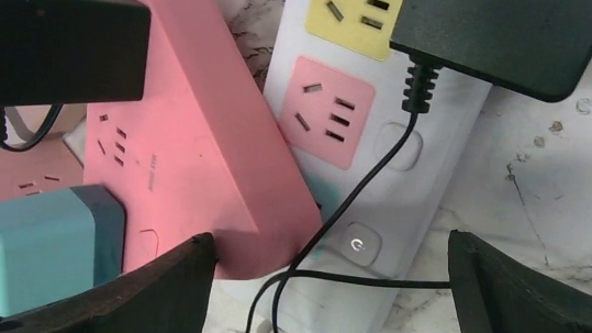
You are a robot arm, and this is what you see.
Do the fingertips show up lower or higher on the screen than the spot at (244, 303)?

In the picture, the fingertips appear higher than the spot at (244, 303).

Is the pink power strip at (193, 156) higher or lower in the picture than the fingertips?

The pink power strip at (193, 156) is higher in the picture.

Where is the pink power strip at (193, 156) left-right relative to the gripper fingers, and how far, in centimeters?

For the pink power strip at (193, 156): 5.0 centimeters left.

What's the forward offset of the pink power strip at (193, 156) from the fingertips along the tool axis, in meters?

It's 0.024 meters.

